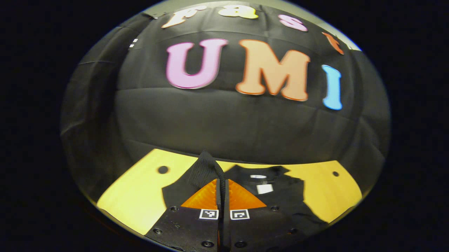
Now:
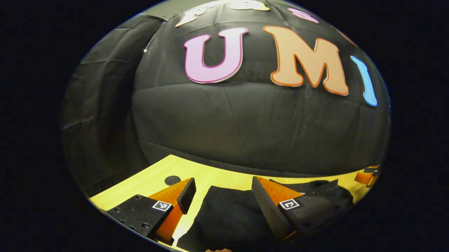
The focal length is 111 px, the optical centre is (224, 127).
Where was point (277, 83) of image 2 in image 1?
[242, 92]
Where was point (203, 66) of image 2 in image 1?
[183, 73]
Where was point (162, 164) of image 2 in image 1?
[151, 157]
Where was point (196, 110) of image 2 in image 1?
[176, 112]
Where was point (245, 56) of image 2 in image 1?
[220, 67]
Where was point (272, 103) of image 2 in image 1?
[237, 108]
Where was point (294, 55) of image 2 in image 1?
[260, 68]
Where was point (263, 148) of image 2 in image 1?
[229, 142]
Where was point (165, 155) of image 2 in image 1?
[150, 150]
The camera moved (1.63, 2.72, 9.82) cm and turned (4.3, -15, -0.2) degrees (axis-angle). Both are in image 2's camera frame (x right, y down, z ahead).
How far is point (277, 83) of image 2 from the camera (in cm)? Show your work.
Match in image 1: (242, 92)
Lens distortion: too large to triangulate
Depth by eye ≈ 27.4 cm
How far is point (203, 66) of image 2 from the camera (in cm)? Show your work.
Match in image 1: (183, 73)
Lens distortion: too large to triangulate
Depth by eye ≈ 34.5 cm
